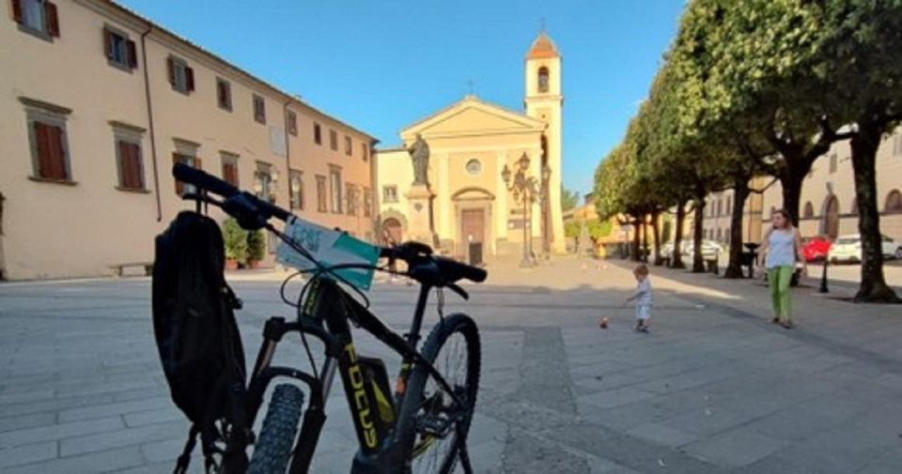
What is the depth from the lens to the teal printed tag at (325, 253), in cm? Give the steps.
Opposite edges: (278, 242), (374, 274)
Actual span across the line of sight ≈ 33.7 cm
Span in pixels = √((374 - 278)² + (274 - 242)²) = 101 px
Focal length ≈ 480 px
Depth = focal length · actual span / span in pixels = 480 · 33.7 / 101 = 160.2 cm
